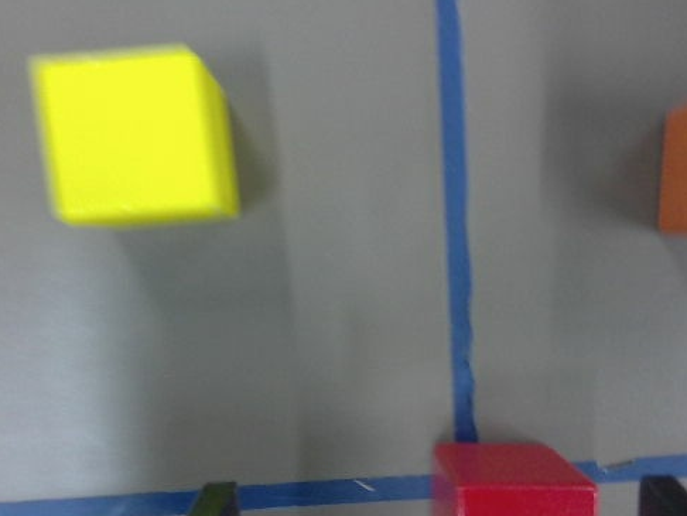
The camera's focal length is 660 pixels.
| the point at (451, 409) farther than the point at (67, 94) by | 0.056 m. |
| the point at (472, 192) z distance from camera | 0.254 m. |
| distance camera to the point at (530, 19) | 0.247 m. |
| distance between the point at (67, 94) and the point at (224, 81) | 0.060 m. |
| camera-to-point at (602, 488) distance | 0.267 m. |
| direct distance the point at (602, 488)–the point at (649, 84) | 0.165 m. |
